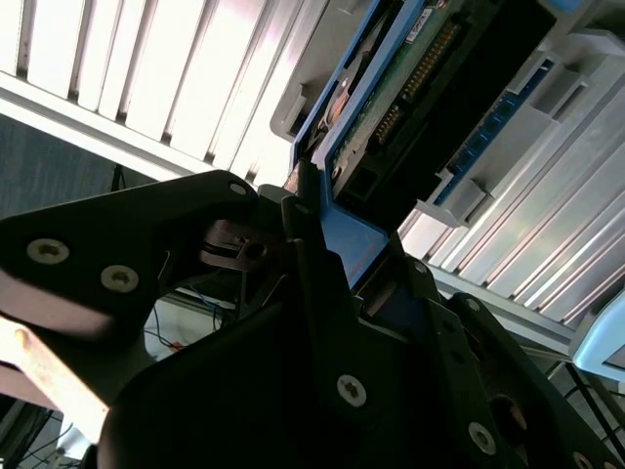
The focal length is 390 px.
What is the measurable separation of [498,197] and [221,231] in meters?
0.33

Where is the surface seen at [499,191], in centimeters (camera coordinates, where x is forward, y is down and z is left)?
(36.2, -3.9, -17.7)

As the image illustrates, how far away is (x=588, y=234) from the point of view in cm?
38.8

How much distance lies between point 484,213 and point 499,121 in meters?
0.10

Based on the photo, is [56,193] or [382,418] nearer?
[382,418]

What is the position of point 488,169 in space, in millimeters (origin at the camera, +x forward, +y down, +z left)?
(345, -56, -159)

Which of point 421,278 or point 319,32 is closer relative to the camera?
point 421,278

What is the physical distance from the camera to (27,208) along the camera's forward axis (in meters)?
1.32

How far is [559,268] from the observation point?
0.41 metres

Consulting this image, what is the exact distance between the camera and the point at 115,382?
62 mm

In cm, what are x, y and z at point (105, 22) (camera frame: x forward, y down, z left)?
(28.9, -15.8, 15.5)

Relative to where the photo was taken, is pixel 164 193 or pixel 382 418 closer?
pixel 382 418

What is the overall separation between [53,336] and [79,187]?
1.42m

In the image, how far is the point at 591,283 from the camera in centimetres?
42.1

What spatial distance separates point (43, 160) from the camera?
122.8cm

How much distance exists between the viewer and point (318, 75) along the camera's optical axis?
30.4 centimetres

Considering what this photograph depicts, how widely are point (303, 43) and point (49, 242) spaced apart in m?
0.28

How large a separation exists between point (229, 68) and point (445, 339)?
0.28 metres

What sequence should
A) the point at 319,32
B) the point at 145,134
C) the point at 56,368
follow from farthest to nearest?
the point at 145,134 > the point at 319,32 > the point at 56,368

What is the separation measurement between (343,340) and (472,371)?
31 mm

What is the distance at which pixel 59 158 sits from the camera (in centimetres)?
122.3

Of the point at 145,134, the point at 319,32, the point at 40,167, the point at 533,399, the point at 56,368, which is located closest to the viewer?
the point at 56,368

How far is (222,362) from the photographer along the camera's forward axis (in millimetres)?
67
